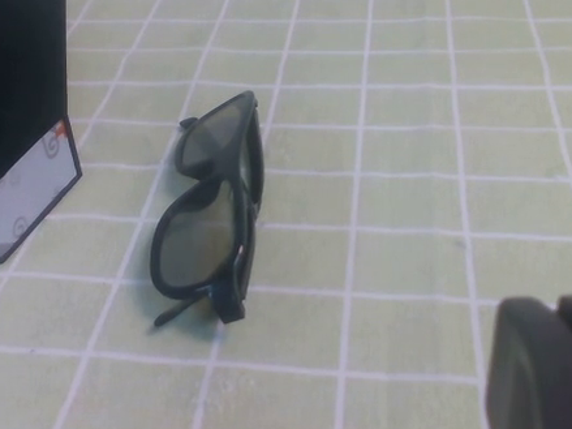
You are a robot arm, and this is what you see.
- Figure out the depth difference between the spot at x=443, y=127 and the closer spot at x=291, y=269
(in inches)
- 3.0 in
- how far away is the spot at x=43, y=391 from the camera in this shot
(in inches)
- 11.6 in
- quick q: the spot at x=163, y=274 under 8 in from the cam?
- no
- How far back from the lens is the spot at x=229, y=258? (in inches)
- 12.3 in
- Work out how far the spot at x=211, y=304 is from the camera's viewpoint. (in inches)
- 12.8 in
